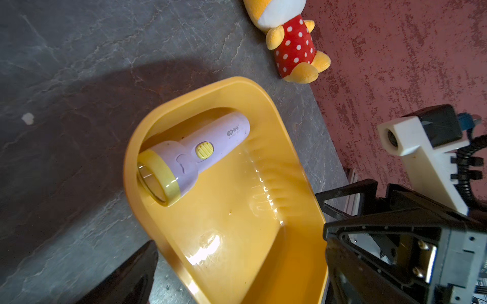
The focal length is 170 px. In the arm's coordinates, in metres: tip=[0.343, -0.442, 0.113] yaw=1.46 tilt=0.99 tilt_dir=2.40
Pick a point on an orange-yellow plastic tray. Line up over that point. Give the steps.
Orange-yellow plastic tray: at (237, 236)
Spot straight below the gripper: (176, 228)
Offset right in the picture ≈ 0.077 m
Offset up in the picture ≈ -0.016 m
Picture right, in the arm's axes = (cos(yaw), sin(yaw)) = (cos(1.46), sin(1.46)) = (0.111, 0.994)
Picture up, in the arm's axes = (-sin(yaw), cos(yaw)) = (-0.994, 0.111)
Move = offset right × picture right + offset up × picture up = 0.077 × (0.111, 0.994) + (-0.016) × (-0.994, 0.111) = (0.024, 0.075) m
New position = tip + move = (0.343, -0.442) + (0.024, 0.075) = (0.367, -0.367) m
Length of the move = √(0.024² + 0.075²) = 0.079 m
Already lined up (within 0.02 m)? 0.079 ≥ 0.02, so no
